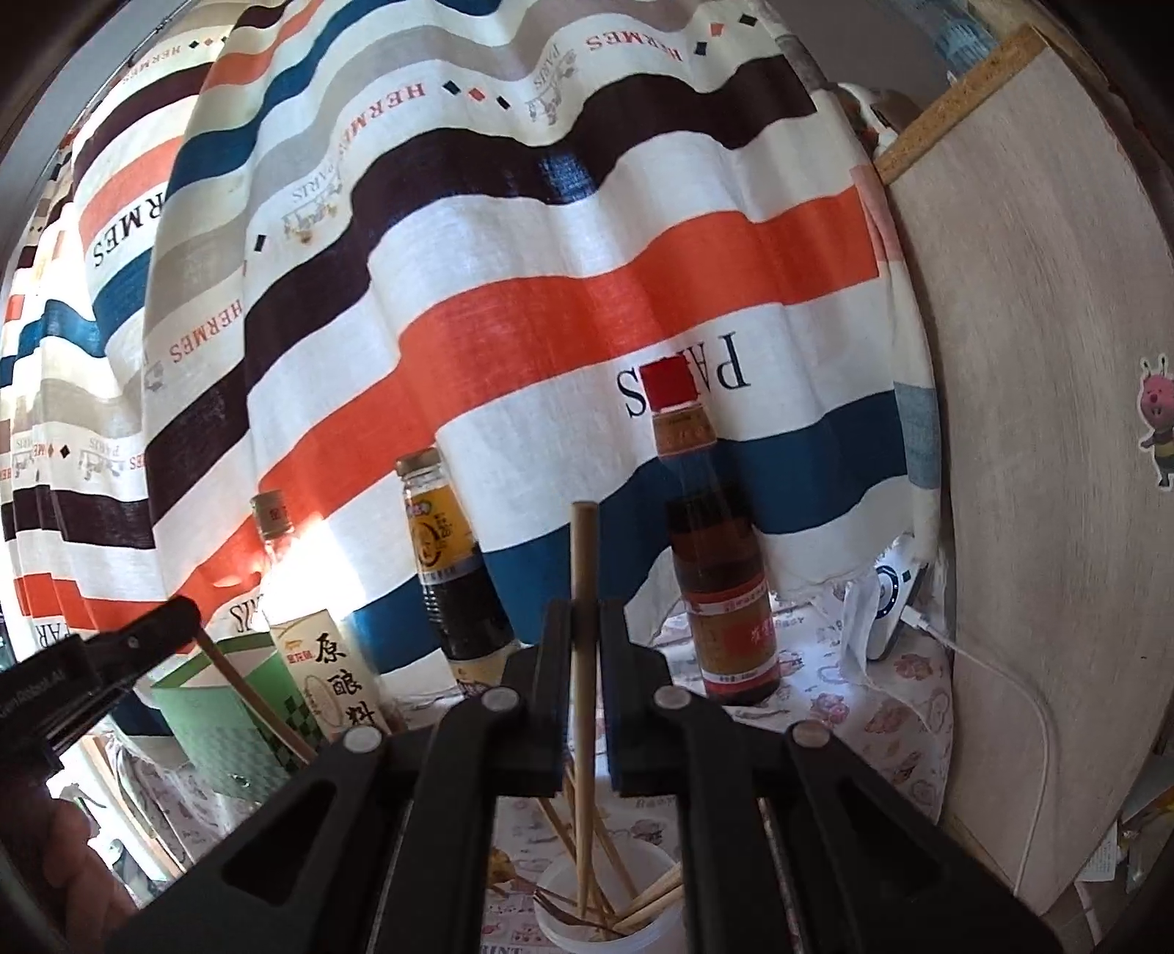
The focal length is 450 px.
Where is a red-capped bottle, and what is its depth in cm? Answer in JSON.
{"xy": [711, 531], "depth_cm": 28.7}
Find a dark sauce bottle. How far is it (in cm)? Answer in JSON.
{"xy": [462, 604], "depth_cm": 28.6}
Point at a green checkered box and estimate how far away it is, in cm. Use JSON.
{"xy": [242, 759], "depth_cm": 25.0}
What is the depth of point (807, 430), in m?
0.24
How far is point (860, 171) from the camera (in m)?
0.18
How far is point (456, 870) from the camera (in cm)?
4.1
